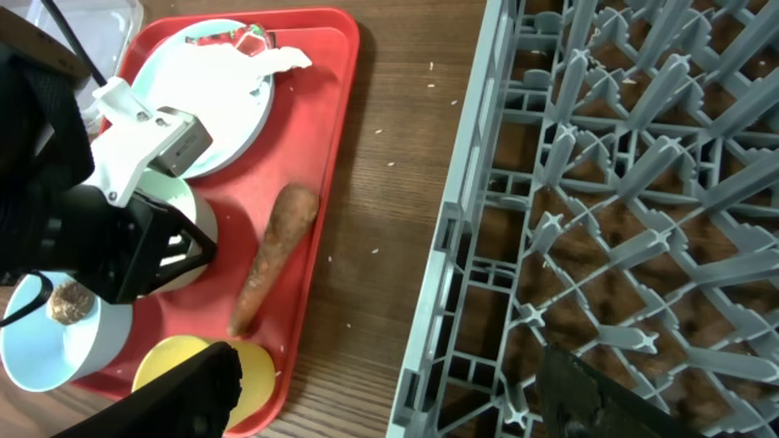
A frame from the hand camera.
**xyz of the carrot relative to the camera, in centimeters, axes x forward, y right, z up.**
(33.0, -7.5, 1.0)

